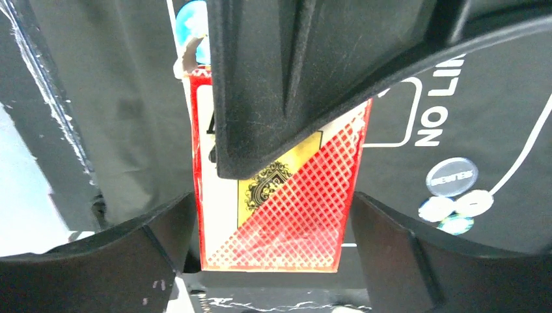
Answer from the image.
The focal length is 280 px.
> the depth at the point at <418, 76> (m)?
0.254 m.
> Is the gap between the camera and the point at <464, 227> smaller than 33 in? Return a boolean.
True
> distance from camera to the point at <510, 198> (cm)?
32.5 cm.
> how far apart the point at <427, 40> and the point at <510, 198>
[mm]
348 mm.
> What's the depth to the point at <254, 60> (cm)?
8.1 cm.
